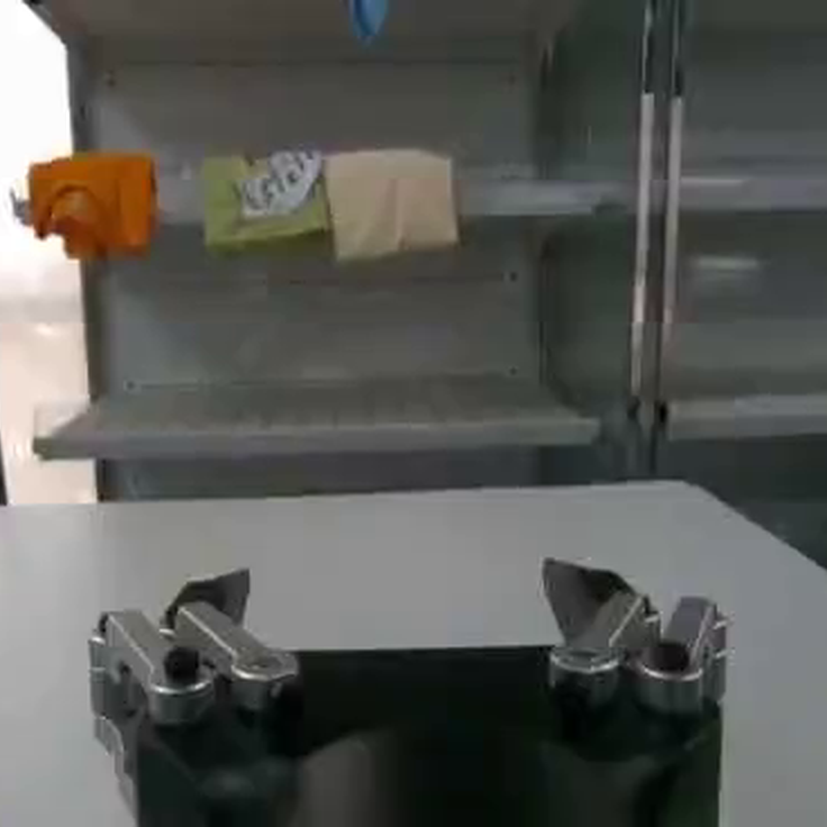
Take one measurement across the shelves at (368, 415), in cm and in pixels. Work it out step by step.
Physical size ~ 91.9 cm
Edges: (36, 427), (575, 408)
Size in the image = sqrt((575 - 36)**2 + (427 - 408)**2) = 539 px
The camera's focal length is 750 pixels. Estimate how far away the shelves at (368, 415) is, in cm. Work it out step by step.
Distance from the camera = focal length * physical size / size in the image = 750 * 91.9 / 539 = 127.9 cm
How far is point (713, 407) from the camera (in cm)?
127.7
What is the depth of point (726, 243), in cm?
150.9
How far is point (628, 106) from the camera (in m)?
1.051
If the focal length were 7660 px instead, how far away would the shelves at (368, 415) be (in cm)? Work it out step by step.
Distance from the camera = focal length * physical size / size in the image = 7660 * 91.9 / 539 = 1306.0 cm
